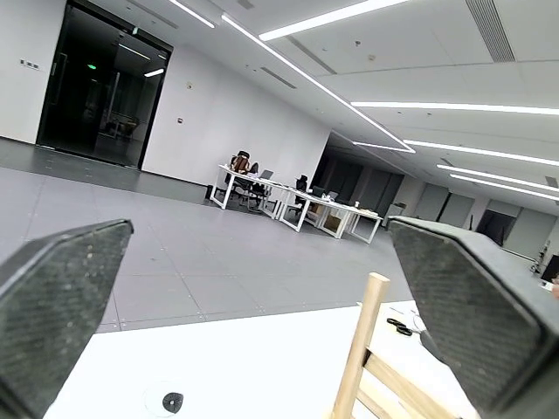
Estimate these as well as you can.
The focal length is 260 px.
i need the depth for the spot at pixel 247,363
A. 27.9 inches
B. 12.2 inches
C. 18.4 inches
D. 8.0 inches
C. 18.4 inches

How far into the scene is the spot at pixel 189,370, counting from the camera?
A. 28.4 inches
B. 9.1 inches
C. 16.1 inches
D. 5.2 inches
C. 16.1 inches

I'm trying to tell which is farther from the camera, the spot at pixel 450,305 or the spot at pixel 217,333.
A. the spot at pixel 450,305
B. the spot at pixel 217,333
B. the spot at pixel 217,333

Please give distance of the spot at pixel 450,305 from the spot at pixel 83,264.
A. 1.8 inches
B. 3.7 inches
B. 3.7 inches

